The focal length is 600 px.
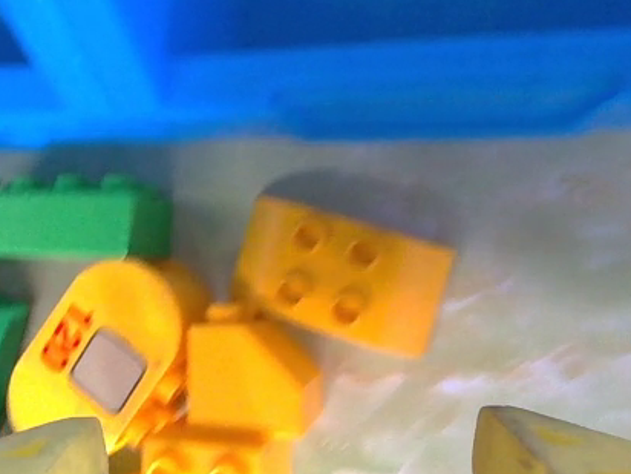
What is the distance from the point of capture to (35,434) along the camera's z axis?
0.08m

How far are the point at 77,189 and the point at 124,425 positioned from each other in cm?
6.9

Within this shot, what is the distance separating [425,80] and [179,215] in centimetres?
10.0

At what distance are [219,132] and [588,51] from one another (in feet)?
0.30

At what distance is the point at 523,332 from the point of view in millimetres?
177

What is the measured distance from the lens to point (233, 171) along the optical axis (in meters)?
0.20

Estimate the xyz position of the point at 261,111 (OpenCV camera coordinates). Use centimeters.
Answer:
(-1.3, -2.9, 13.8)

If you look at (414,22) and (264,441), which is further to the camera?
(414,22)

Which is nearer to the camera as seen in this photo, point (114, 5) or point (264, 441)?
point (114, 5)

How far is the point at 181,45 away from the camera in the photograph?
0.15 meters

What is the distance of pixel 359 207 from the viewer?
187 mm

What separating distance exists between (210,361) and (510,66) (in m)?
0.10

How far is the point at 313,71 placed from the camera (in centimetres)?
13.4

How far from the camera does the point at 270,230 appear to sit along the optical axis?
0.568 feet

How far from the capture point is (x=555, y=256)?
17.7cm

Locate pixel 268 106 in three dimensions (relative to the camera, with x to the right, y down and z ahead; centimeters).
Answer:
(-1.1, -3.0, 13.7)

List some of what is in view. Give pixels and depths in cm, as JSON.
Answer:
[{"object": "four-stud orange brick", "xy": [343, 275], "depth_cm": 16.6}]

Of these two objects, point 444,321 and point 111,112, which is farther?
point 444,321
